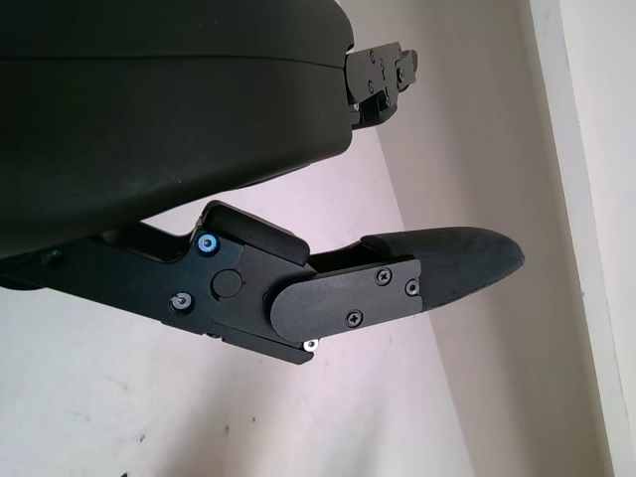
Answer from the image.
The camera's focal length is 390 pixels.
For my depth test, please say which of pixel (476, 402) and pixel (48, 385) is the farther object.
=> Pixel (476, 402)
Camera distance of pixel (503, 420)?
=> 0.620 m
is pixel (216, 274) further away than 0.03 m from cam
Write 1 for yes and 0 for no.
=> 1
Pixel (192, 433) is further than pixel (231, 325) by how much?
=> 0.121 m
